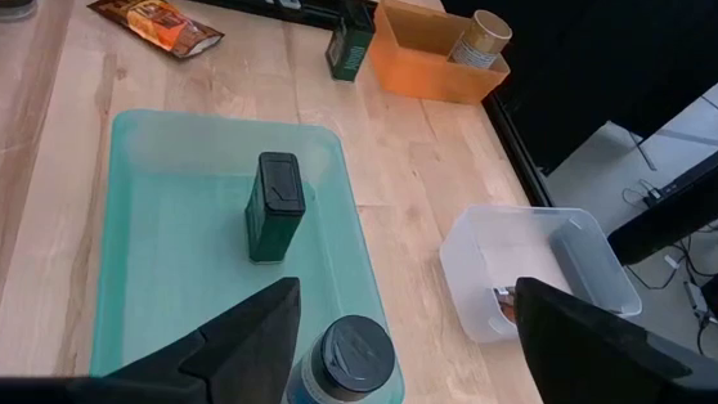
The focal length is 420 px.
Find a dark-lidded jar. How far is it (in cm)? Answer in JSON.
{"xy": [345, 367], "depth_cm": 22.5}
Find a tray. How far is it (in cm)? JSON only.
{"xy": [179, 274], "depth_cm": 33.4}
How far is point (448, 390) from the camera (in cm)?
36.4
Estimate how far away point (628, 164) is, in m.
2.53
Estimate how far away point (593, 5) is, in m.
1.32
